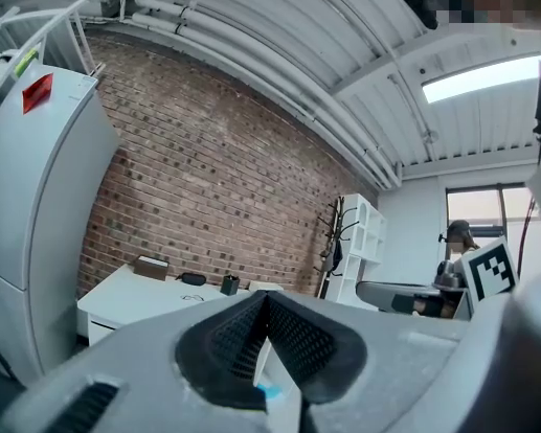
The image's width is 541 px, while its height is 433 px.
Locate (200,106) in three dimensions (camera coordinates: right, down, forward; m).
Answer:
(-0.556, -0.884, 1.042)

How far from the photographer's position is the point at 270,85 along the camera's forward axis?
119.1 centimetres

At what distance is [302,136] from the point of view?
1619 mm

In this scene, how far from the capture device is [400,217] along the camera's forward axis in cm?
216.0

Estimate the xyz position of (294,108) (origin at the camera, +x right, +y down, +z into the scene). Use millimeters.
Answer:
(267, -1177, 1508)

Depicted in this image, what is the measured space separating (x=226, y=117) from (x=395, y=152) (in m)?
2.546

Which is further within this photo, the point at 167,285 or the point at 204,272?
the point at 204,272

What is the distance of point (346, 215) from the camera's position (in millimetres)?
1619

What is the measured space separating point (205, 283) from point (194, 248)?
0.903ft

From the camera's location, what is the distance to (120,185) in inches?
30.57

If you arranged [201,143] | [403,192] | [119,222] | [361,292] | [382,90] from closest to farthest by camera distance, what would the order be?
[361,292] → [119,222] → [201,143] → [382,90] → [403,192]

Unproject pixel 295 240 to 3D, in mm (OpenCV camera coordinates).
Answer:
(247, 231, 1531)

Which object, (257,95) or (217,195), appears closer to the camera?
(217,195)

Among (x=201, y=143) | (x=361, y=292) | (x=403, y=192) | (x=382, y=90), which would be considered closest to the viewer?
(x=361, y=292)

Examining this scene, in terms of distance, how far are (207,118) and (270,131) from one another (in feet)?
1.928

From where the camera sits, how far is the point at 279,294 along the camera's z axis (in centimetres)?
10.5

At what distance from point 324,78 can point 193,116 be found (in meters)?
1.427

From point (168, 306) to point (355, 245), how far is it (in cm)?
179.4

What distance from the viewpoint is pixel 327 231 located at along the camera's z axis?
1.792 meters

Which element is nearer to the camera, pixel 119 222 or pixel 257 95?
pixel 119 222

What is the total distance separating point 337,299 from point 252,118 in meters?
1.948

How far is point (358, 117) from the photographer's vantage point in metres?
1.687

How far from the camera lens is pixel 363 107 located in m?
1.532
